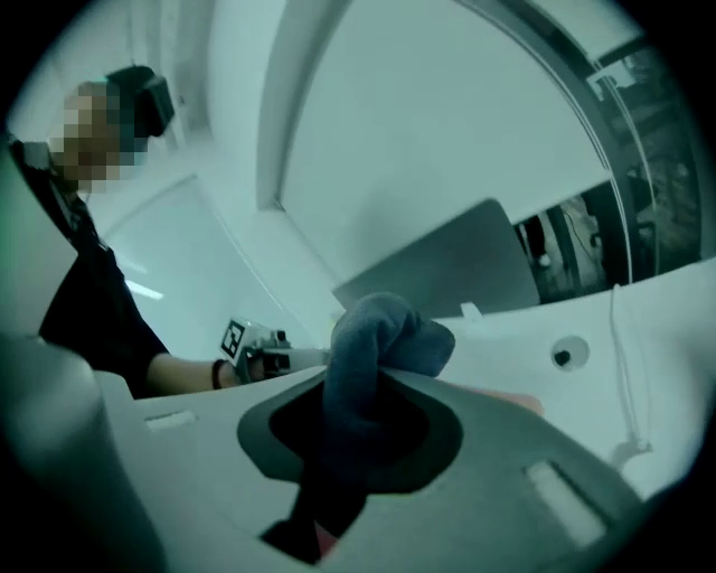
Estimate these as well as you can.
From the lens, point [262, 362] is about 210 millimeters away.
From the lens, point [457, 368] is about 297 millimeters away.
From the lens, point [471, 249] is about 271 millimeters away.
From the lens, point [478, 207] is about 221 millimeters away.
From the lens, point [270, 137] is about 510 millimeters away.
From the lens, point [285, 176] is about 748 millimeters away.
